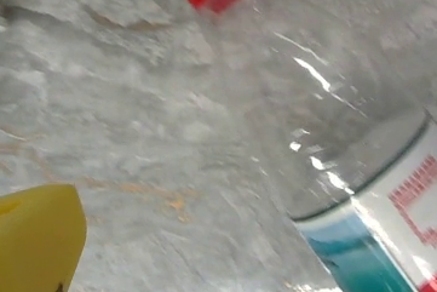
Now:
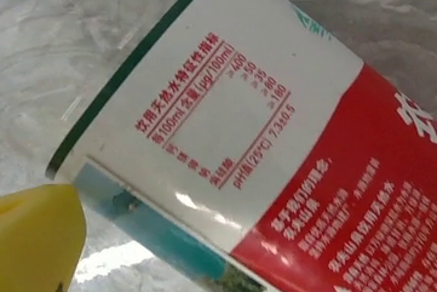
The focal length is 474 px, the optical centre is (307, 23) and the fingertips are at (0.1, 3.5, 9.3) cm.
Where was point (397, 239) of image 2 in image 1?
out of view
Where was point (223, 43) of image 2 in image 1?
out of view
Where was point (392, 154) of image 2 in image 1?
out of view
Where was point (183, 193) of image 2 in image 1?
[405, 245]
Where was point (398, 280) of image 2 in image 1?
out of view
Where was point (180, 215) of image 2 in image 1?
[400, 258]
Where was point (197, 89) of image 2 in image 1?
[423, 184]
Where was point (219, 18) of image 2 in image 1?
[432, 148]
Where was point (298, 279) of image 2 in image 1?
out of view
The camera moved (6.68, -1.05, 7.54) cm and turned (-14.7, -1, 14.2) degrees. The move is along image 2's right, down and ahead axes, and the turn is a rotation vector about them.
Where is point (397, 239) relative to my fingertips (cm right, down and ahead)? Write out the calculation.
Same point in image 1: out of view, so can't triangulate
Depth ≈ 9.1 cm
Right of the camera = (x - centre x) * depth / focal length = (397 - 307) * 9.1 / 474 = 1.7 cm
Down from the camera = (y - centre y) * depth / focal length = (239 - 23) * 9.1 / 474 = 4.1 cm
From the fingertips = (right, down, depth) - fingertips = (1.7, 4.1, 9.1) - (0.1, 3.5, 9.3) = (1.6, 0.6, -0.2) cm
Between the fingers? yes
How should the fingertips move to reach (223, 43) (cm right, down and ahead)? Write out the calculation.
Same point in image 1: out of view, so can't triangulate
Depth ≈ 9.0 cm
Right of the camera = (x - centre x) * depth / focal length = (223 - 307) * 9.0 / 474 = -1.6 cm
Down from the camera = (y - centre y) * depth / focal length = (43 - 23) * 9.0 / 474 = 0.4 cm
From the fingertips = (right, down, depth) - fingertips = (-1.6, 0.4, 9.0) - (0.1, 3.5, 9.3) = (-1.7, -3.1, -0.3) cm
Between the fingers? no
